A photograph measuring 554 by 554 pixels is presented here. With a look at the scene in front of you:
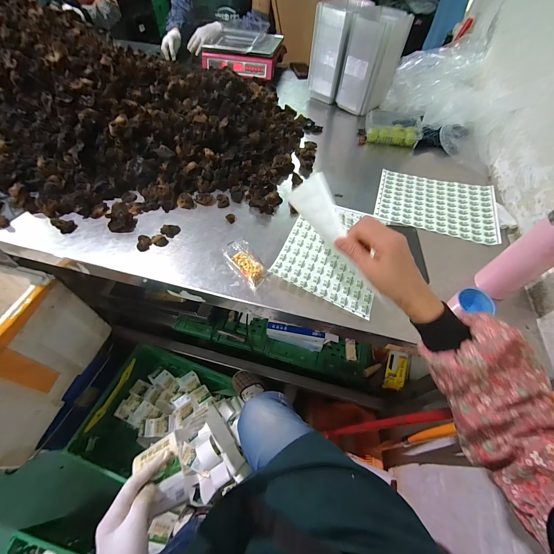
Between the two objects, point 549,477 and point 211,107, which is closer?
point 549,477

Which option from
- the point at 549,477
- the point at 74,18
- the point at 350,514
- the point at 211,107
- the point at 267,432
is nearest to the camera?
the point at 549,477

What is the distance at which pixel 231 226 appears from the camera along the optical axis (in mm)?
612

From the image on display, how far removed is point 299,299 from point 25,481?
1.232m

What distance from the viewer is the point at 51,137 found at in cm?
64.3

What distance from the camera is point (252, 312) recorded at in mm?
539

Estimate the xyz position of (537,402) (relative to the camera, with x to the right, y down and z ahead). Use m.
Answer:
(0.273, 0.131, 0.276)

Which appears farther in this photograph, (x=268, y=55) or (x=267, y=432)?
(x=268, y=55)

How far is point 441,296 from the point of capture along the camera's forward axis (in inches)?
20.31

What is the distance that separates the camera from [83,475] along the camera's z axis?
105.1cm

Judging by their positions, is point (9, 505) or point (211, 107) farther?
point (9, 505)

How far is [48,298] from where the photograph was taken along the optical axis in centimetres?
70.7

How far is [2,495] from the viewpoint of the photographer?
93.2 cm

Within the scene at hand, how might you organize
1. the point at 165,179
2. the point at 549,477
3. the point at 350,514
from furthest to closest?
the point at 165,179
the point at 350,514
the point at 549,477

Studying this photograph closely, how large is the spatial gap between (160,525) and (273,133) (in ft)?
3.716

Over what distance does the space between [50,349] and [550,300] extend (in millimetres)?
1183

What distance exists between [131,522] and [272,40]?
145.2cm

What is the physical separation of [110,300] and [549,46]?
1591mm

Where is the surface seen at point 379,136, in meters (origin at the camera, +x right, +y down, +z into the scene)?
(0.326, -0.448, 0.821)

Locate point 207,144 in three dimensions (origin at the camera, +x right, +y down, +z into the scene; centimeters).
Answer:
(-18.9, -36.2, 71.0)

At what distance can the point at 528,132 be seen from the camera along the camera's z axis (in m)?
0.650

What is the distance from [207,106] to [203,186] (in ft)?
0.817

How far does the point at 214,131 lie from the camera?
703mm
